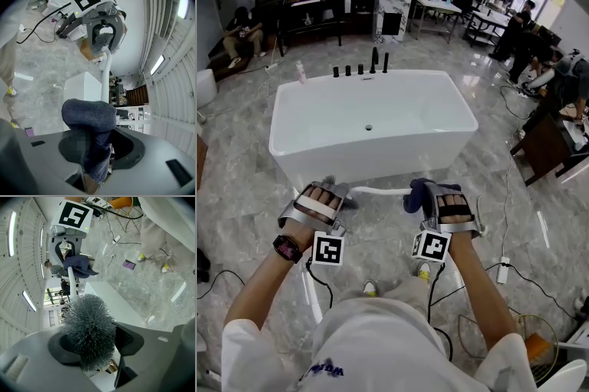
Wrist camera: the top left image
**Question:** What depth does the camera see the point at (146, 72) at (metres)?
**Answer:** 2.553 metres

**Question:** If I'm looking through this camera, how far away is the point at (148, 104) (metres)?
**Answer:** 2.639 metres

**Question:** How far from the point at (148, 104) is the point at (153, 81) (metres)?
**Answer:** 1.422 metres

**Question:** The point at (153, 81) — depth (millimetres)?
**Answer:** 1953 millimetres

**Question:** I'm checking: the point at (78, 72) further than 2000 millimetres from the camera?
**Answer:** no

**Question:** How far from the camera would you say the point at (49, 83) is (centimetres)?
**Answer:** 85.1 centimetres

